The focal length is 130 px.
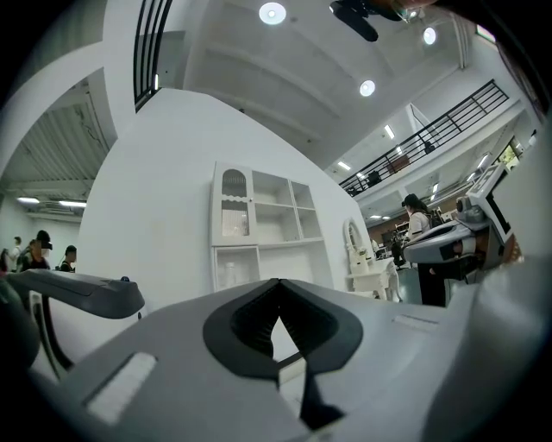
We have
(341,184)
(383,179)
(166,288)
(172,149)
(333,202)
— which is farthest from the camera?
(341,184)

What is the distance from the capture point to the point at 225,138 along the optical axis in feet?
4.28

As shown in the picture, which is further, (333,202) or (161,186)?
(333,202)

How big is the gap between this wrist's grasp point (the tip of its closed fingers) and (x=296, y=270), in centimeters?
116.7

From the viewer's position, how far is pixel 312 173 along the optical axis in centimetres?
197.1

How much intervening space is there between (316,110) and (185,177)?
16.214 ft

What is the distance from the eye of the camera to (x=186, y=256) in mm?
776

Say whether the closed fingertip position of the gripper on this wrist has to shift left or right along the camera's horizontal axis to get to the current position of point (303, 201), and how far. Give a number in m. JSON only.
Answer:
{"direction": "right", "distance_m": 0.274}

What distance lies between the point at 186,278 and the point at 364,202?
5.00 m

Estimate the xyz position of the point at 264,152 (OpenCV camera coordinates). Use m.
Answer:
(-0.165, -0.857, 1.557)

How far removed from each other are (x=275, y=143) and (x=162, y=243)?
181.4cm

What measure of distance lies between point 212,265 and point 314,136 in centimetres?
566.3

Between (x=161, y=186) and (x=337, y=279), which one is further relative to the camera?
(x=337, y=279)

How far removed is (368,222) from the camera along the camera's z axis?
19.568 feet

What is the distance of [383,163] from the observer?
11.611 ft

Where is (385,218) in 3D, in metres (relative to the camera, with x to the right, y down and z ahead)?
(6.171, -0.018, 6.216)

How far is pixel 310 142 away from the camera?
485.6 centimetres

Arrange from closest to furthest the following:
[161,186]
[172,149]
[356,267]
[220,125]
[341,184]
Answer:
[161,186] < [172,149] < [220,125] < [356,267] < [341,184]

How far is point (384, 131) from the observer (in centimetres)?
390.6

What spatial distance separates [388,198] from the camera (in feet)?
12.06

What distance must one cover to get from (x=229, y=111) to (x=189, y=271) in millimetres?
2090

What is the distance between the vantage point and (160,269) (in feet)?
2.15

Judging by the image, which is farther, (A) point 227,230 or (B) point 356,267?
(B) point 356,267

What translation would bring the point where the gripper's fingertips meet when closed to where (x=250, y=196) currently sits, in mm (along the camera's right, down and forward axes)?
(-200, -217, 807)

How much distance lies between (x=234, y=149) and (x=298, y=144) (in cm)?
434.8

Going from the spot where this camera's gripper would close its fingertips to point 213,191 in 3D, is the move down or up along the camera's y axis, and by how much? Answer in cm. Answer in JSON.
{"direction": "up", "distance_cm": 23.5}

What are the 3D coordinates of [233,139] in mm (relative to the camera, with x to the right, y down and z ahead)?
(-522, -949, 1364)
